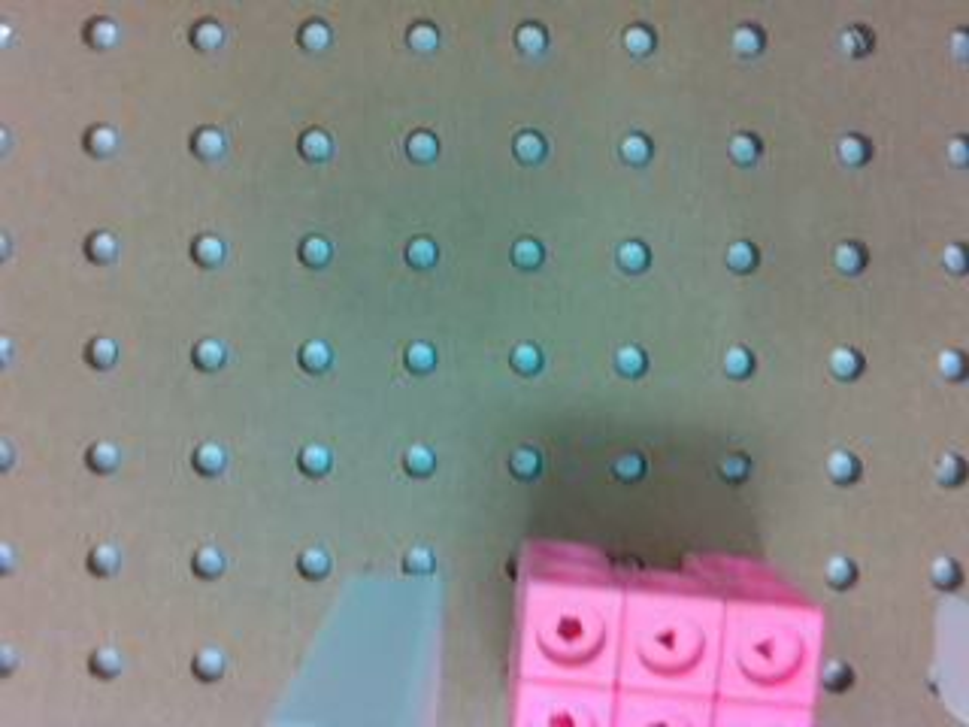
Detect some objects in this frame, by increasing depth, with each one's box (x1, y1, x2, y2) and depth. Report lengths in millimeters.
1. pink plastic block: [509, 539, 624, 688], 183 mm
2. pink plastic block: [618, 569, 724, 700], 185 mm
3. pink plastic block: [684, 554, 824, 706], 185 mm

